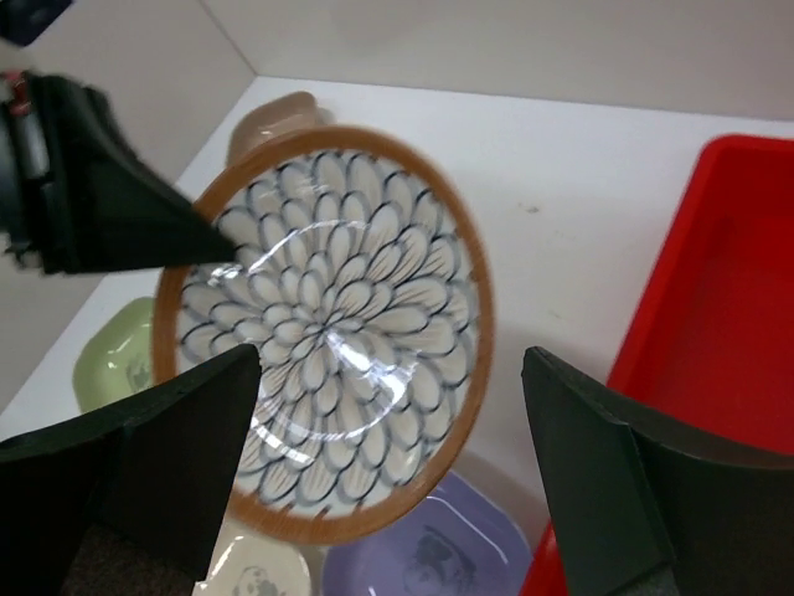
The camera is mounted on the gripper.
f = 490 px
Operator: The lavender plate @ <455, 546> on the left side of the tool? Answer yes or no.
Robot: No
Operator: Lateral shift needed to align the end effector with the red rectangular plastic bin @ <707, 353>? [cm]
Robot: 23.1 centimeters to the right
Operator: Along the line the hand is pointing, how far ahead of the fingertips does the lavender plate @ <455, 546> lie? [cm]
Robot: Approx. 1.0 centimeters
Operator: 20 centimeters forward along the gripper axis — would that still leave it short of the red rectangular plastic bin @ <707, 353>? Answer yes or no.
Robot: No
